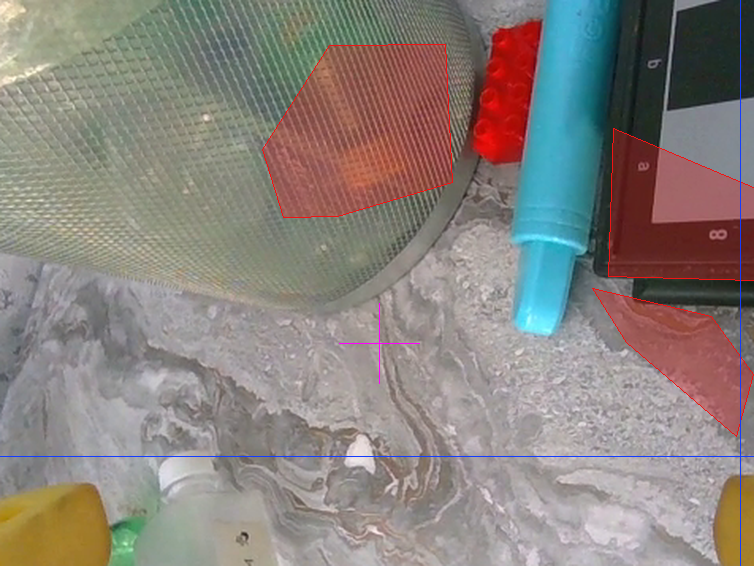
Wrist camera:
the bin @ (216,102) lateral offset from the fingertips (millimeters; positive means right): -65
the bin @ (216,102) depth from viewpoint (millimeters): 209
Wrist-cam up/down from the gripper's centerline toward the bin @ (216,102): up
